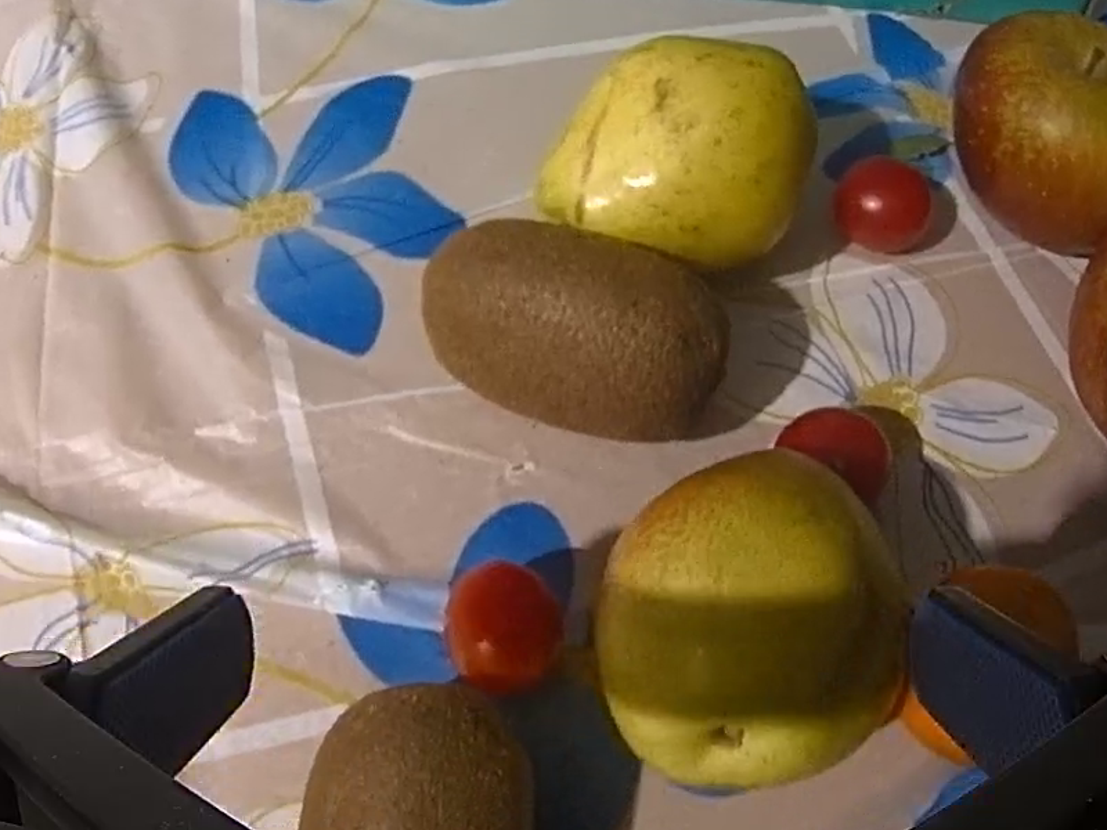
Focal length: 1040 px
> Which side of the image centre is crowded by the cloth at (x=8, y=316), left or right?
left
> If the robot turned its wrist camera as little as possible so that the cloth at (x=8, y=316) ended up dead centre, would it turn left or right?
left
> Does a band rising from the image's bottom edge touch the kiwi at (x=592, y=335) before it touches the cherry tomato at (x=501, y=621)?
no
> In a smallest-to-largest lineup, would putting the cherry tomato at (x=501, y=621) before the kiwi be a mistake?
no
